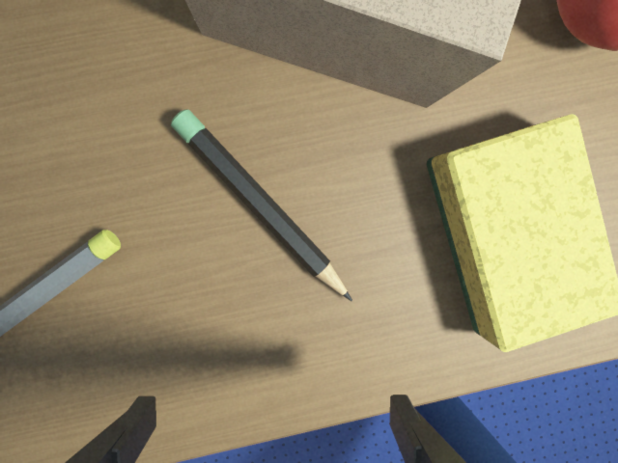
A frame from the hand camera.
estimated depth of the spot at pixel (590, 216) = 17.7 cm
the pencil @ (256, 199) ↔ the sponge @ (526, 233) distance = 11.6 cm
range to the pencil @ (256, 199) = 18.5 cm
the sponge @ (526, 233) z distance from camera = 17.6 cm
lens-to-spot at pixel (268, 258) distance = 19.8 cm
